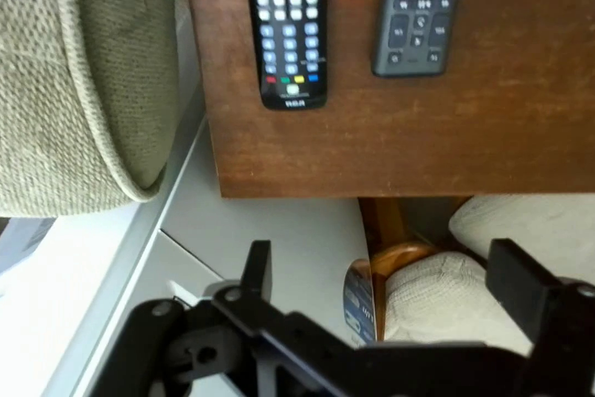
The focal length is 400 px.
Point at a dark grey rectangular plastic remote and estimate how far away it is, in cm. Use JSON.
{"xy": [413, 36], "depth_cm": 26.3}
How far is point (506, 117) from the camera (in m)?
0.331
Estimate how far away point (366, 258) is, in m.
0.802
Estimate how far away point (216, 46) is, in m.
0.288
